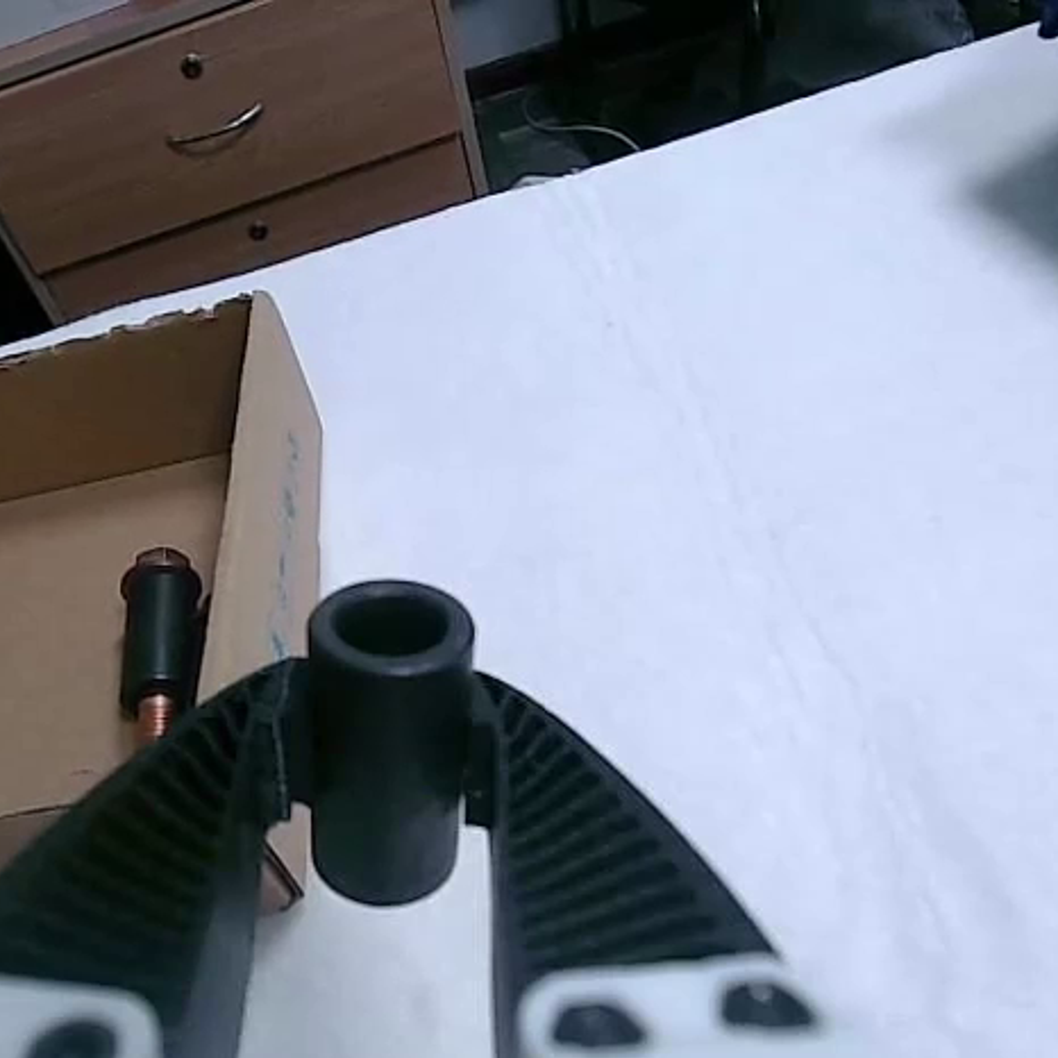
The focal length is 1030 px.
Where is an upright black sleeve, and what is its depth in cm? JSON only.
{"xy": [393, 727], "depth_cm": 11.6}
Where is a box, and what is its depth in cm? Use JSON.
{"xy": [17, 616], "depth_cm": 28.3}
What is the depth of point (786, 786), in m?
0.20
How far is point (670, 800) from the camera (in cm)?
20.2
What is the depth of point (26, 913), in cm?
8.6
